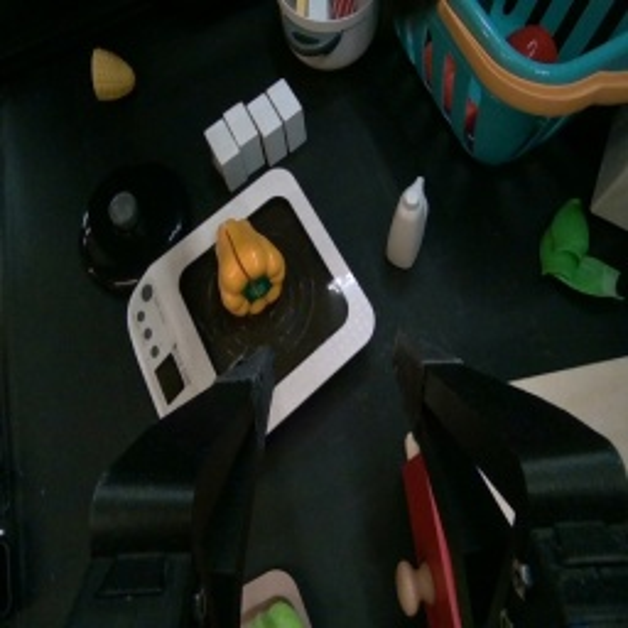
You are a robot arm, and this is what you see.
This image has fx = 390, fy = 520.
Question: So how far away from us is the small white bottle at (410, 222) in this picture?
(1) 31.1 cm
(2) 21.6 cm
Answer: 1

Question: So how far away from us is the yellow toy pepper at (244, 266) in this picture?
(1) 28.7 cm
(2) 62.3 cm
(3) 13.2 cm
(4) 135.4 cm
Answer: 1

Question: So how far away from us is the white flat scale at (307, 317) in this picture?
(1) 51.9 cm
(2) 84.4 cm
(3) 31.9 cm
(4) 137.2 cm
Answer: 3

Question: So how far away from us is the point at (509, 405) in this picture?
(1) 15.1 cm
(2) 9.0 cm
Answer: 2

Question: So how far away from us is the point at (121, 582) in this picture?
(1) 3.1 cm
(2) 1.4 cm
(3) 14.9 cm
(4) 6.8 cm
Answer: 4

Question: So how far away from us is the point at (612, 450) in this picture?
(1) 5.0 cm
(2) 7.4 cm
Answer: 2

